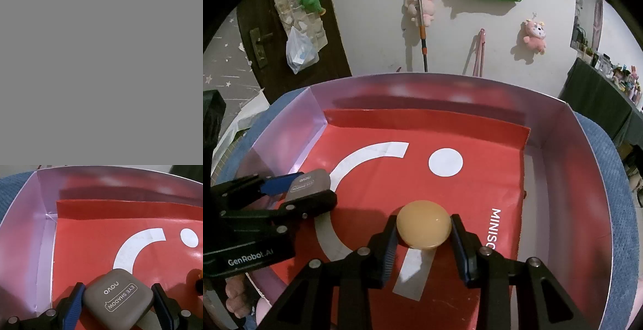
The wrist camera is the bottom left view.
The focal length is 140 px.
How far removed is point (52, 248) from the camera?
5.74 inches

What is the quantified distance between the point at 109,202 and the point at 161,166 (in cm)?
146.0

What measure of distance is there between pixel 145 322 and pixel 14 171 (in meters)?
1.478

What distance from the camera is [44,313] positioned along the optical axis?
0.074 meters

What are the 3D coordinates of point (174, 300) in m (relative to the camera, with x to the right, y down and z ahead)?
(0.052, 0.038, 0.083)

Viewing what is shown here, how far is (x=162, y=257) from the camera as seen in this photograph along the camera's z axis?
5.88 inches

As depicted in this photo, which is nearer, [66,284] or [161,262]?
[66,284]

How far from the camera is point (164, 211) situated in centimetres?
17.4

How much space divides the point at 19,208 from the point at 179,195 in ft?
0.611

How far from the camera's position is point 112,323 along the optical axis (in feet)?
0.273

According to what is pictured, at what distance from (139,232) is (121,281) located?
79 millimetres

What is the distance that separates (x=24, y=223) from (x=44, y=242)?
4.4 centimetres

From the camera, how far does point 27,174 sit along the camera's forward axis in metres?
0.245

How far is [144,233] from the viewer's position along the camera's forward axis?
16.4cm

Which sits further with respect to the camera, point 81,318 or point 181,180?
point 181,180

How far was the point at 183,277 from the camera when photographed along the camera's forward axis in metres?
0.136

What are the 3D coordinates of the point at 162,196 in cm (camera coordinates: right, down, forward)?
(7.7, -6.7, 15.6)

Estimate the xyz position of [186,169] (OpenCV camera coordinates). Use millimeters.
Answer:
(835, -813, 1028)

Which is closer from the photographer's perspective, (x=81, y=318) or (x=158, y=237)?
(x=81, y=318)

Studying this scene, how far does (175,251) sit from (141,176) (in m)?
0.100

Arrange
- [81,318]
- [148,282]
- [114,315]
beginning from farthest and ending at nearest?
[148,282] → [81,318] → [114,315]

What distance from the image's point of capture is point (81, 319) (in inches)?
4.24

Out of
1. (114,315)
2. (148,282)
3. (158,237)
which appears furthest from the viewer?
(158,237)
